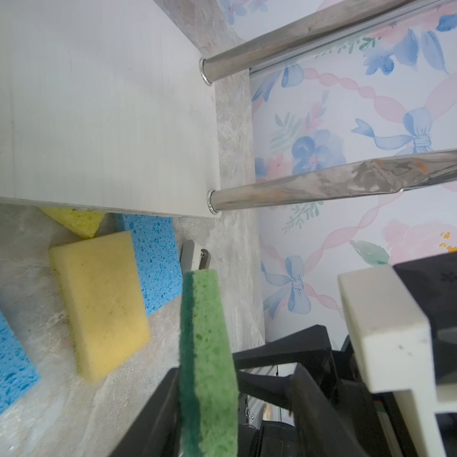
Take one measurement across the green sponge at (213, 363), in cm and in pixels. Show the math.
True size ≈ 1.9 cm
Endpoints: (180, 363), (233, 363)
Size in the image = 233 - 180 = 53 px
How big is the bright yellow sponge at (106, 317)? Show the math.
True size ≈ 11.5 cm
Endpoints: (89, 239), (118, 366)
Size in the image = √((118 - 89)² + (366 - 239)²) = 130 px
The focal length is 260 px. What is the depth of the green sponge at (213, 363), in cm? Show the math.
Distance = focal length × true size / size in the image = 260 × 1.9 / 53 = 9.3 cm
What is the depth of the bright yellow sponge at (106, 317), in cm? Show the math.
Distance = focal length × true size / size in the image = 260 × 11.5 / 130 = 23.0 cm
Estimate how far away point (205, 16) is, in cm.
47.7
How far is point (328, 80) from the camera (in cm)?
64.0
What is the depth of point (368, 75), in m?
0.599
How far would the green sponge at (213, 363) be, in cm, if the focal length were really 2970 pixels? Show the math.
Distance = focal length × true size / size in the image = 2970 × 1.9 / 53 = 106.5 cm
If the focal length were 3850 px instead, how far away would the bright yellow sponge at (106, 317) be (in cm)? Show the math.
Distance = focal length × true size / size in the image = 3850 × 11.5 / 130 = 340.6 cm
